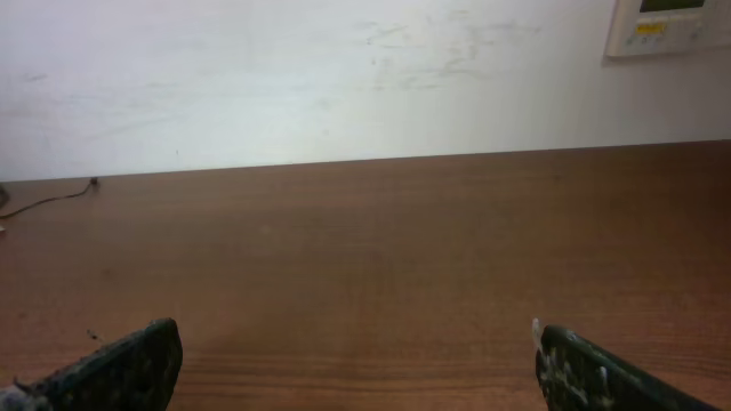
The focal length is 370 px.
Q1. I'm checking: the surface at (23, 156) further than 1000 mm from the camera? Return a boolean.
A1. false

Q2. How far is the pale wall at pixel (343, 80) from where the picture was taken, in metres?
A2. roughly 0.57 m

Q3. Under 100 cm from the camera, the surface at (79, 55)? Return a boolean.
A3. true

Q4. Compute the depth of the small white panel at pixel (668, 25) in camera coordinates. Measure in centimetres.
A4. roughly 51 cm

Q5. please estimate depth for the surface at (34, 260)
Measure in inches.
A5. roughly 17 in

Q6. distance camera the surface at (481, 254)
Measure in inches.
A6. roughly 15 in

